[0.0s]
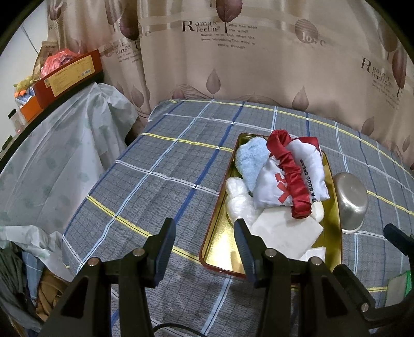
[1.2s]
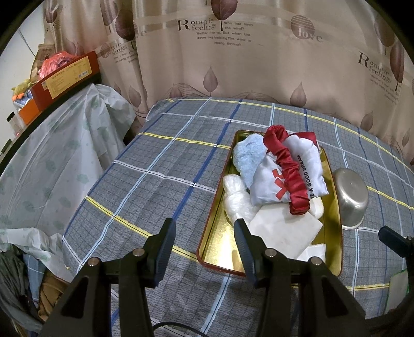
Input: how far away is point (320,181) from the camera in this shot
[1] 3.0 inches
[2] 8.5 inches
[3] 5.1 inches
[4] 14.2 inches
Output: [3]
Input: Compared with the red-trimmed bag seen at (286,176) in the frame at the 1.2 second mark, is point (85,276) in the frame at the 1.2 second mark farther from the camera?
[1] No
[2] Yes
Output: [1]
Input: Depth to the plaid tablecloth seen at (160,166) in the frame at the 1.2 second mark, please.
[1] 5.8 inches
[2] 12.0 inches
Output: [2]
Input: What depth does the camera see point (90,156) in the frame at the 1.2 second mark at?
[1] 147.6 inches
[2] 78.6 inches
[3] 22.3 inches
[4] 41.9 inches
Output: [3]
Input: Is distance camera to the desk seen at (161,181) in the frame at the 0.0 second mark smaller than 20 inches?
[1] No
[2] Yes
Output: [2]
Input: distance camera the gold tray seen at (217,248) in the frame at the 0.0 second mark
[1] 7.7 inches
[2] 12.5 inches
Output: [1]
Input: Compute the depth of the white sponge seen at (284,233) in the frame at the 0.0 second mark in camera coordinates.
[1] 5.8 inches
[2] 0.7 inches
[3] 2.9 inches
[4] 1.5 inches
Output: [1]
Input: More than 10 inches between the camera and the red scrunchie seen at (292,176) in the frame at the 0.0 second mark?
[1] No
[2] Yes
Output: [1]
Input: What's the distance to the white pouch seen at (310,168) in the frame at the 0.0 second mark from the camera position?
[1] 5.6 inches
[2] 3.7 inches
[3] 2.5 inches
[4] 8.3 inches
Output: [1]
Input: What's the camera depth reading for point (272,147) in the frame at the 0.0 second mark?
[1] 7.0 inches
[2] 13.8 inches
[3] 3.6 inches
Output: [1]
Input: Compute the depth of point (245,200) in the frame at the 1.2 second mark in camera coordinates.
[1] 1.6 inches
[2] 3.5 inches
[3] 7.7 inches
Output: [3]
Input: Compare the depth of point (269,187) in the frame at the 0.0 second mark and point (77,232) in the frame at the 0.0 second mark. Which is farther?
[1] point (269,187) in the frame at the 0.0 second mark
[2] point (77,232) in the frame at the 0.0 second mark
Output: [2]
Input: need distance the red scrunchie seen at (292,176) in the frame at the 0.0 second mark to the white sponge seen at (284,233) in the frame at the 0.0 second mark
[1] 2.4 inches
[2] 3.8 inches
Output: [1]
